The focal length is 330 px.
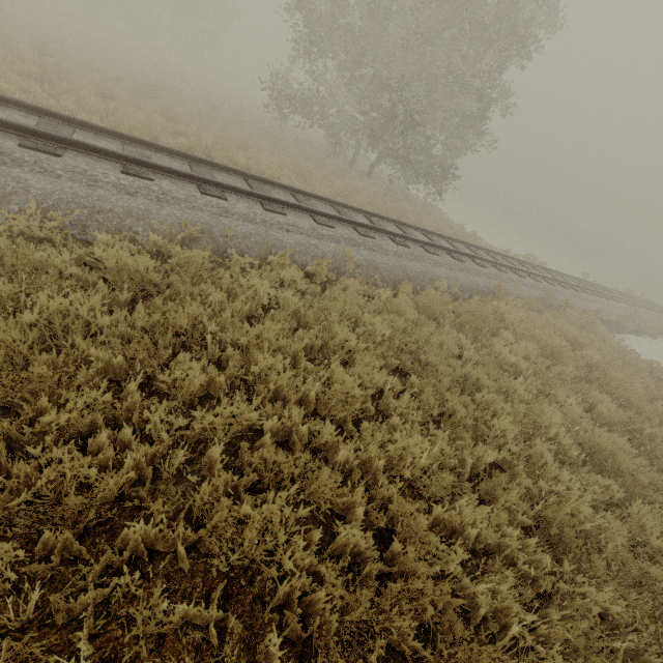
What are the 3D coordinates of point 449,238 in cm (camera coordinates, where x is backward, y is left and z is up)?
(-1350, -479, 378)

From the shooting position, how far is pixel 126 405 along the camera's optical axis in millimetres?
3070

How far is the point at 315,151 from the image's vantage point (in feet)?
68.5

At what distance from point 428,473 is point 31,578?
3.46 m

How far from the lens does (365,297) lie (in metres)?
7.38

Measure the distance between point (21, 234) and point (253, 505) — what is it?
476cm

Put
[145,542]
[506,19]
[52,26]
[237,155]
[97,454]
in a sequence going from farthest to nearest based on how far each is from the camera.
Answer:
[52,26] → [506,19] → [237,155] → [97,454] → [145,542]

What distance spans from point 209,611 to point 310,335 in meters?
3.36

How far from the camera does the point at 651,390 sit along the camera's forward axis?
916cm

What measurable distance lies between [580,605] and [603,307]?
1904 cm

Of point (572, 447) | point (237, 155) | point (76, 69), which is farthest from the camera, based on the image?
point (76, 69)

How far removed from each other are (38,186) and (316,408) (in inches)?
206

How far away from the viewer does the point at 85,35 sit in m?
21.5

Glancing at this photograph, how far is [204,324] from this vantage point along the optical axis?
4188mm

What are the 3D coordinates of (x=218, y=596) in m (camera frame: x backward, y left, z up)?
(-2.26, 0.77, -1.81)

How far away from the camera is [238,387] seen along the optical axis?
4.11 m

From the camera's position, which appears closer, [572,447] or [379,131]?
[572,447]

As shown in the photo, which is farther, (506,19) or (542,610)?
(506,19)

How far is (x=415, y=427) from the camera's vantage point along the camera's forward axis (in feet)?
15.0

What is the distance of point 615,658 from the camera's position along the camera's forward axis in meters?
3.13

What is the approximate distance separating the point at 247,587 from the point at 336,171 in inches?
760

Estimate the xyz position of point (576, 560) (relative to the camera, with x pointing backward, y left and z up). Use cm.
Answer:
(-352, -260, -244)

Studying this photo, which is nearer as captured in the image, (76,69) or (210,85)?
(76,69)
